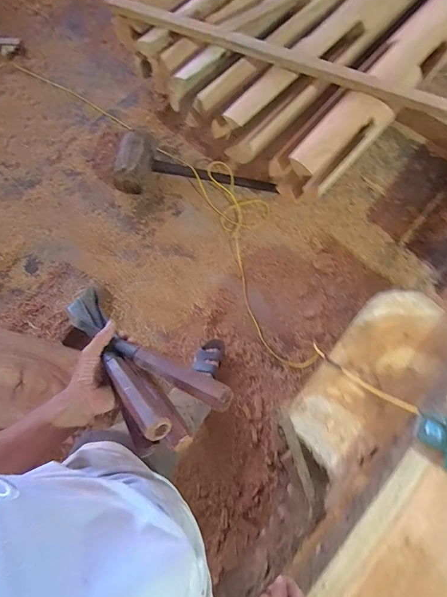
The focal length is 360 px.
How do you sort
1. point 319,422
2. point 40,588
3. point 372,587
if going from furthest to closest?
point 319,422, point 372,587, point 40,588

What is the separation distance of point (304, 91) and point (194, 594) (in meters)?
1.73

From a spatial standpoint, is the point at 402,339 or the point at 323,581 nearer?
the point at 323,581

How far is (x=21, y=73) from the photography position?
199.4 cm

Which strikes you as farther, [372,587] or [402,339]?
[402,339]

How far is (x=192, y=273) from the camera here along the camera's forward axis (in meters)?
1.55

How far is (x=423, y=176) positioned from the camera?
1.76 m

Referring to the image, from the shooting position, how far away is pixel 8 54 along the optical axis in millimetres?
2064

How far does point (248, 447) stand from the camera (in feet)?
4.23

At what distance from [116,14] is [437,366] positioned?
2062mm

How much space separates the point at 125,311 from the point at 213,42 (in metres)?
1.30

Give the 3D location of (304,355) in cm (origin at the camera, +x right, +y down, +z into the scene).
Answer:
(31.4, 22.2, 141.3)

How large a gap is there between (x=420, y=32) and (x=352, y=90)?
1.639ft

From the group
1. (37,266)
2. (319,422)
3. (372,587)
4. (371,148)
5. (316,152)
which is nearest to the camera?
(372,587)

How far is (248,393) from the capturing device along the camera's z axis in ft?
4.46

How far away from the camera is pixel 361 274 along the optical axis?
1546 mm

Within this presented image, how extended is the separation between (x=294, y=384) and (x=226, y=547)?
575 millimetres

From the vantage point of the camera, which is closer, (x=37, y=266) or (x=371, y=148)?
(x=37, y=266)

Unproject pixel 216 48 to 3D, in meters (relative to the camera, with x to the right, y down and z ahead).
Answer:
(-0.030, -1.129, 1.611)

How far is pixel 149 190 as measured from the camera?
1.64 m

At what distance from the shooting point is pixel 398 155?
5.839 ft

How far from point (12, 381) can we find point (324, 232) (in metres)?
1.30

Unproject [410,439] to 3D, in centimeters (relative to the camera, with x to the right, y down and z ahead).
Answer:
(47.2, 35.4, 92.5)
